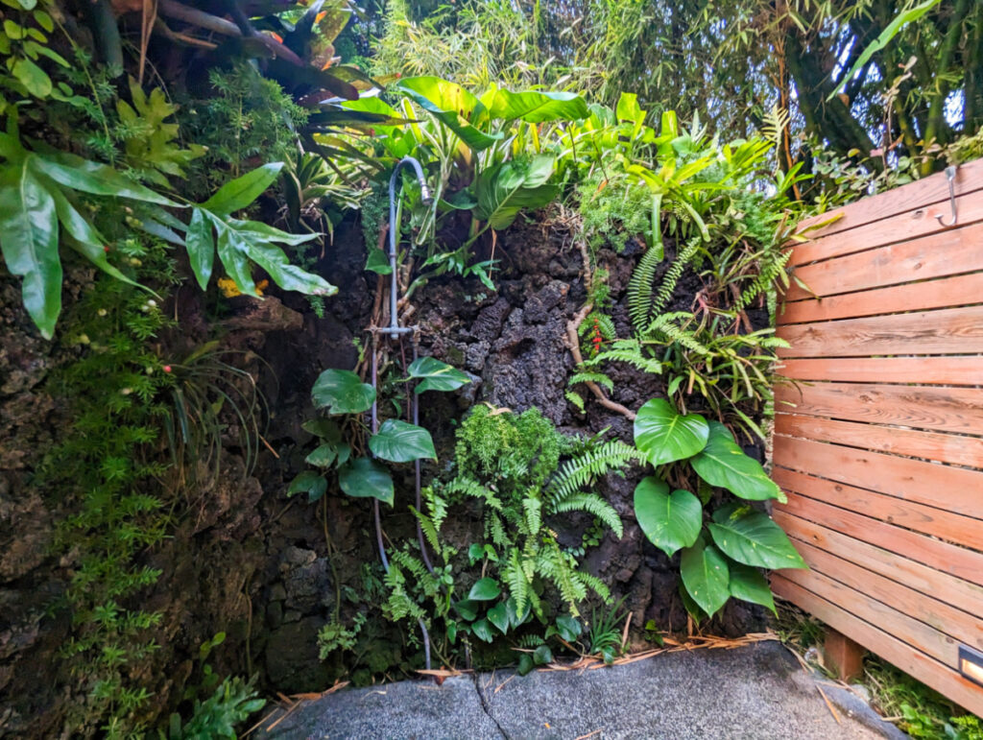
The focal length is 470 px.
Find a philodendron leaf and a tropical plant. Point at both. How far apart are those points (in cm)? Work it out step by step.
Philodendron leaf: at (753, 538), depth ≈ 169.2 cm
Tropical plant: at (683, 511), depth ≈ 163.4 cm
Offset across the image ≈ 30.3 cm
Depth offset = 169.2 - 163.4 = 5.8 cm
Distance = √(offset across the image² + depth offset²) = √(30.3² + 5.8²) = 30.9 cm
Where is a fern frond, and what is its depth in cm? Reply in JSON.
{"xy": [587, 468], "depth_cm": 167.8}
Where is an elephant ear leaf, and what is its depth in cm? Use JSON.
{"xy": [514, 189], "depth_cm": 165.3}
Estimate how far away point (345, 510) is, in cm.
171.0
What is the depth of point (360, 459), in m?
1.620
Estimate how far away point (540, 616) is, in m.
1.641
